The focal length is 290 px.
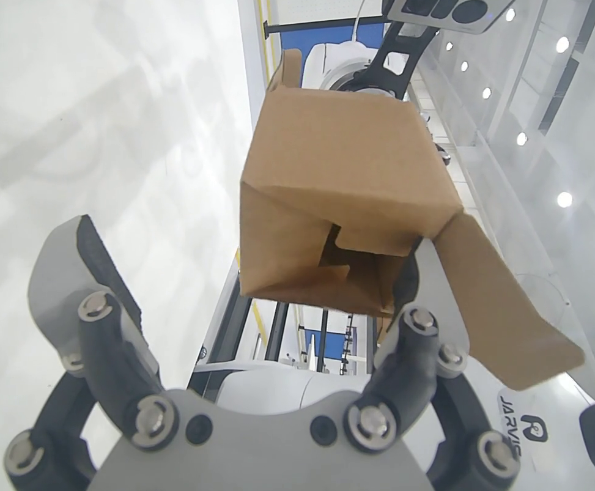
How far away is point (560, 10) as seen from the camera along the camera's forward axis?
3.84 metres

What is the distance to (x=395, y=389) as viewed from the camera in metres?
0.07

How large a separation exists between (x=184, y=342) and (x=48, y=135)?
32.5 centimetres

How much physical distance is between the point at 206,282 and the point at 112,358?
1.396 feet

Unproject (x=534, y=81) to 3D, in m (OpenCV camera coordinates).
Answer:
(3.641, -2.490, 4.439)

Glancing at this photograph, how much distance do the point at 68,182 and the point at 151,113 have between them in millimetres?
126

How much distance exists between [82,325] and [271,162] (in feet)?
0.27

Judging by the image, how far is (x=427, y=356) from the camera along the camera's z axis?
78mm

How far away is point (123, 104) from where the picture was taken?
0.766ft

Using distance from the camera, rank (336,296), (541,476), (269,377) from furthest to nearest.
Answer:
(269,377), (541,476), (336,296)

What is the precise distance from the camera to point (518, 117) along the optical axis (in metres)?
4.79

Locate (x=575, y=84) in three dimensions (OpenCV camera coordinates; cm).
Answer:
(374.4, -214.9, 386.1)

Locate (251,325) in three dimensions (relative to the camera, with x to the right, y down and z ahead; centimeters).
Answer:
(-43.6, 75.8, 280.1)

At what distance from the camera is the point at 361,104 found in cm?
14.9

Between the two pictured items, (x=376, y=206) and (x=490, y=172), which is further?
(x=490, y=172)

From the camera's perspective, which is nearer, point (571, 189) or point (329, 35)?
point (329, 35)

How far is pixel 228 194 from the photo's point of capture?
528 mm

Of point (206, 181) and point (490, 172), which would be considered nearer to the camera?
point (206, 181)

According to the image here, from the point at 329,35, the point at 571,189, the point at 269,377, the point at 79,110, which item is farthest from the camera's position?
the point at 571,189

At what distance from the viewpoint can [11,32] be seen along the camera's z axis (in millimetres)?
133

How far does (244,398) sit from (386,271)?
54.7 cm

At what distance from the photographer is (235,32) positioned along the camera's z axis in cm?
46.3

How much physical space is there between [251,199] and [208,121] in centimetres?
36.1
